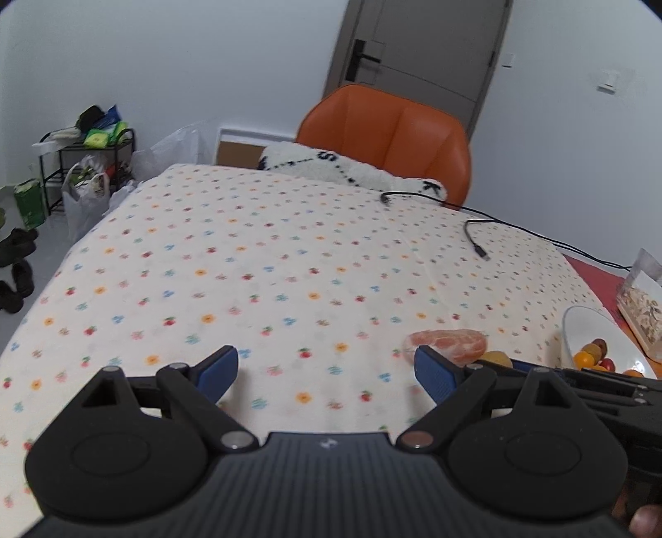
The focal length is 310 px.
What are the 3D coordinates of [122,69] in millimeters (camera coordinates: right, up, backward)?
(-1106, 1113, -1084)

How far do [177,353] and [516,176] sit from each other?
148.8 centimetres

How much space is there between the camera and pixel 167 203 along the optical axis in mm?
289

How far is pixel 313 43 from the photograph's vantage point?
3.923 ft

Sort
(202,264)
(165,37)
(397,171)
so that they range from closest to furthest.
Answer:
1. (202,264)
2. (397,171)
3. (165,37)

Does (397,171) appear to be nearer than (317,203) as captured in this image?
No

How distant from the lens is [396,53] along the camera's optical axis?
1.240 metres

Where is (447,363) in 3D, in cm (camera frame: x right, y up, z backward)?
(4.9, -3.6, -11.6)

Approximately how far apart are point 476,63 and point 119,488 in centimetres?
194.1

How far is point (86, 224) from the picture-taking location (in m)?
1.153

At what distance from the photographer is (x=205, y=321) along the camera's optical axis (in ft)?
0.607

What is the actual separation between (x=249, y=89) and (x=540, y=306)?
60.95 inches

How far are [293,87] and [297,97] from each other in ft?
0.195

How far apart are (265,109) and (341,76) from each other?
0.425m

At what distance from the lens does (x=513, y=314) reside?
27.6 cm

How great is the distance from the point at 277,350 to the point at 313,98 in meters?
1.532

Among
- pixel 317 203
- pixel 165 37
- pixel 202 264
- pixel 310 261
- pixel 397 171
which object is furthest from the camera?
pixel 165 37

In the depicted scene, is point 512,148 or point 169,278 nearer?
point 169,278

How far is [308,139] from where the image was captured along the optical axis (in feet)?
2.441

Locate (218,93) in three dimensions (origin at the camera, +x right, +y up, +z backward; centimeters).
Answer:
(-56.0, 93.2, -129.8)

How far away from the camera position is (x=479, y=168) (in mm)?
1457

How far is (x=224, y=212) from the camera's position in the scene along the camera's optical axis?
11.79 inches

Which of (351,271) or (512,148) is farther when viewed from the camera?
(512,148)
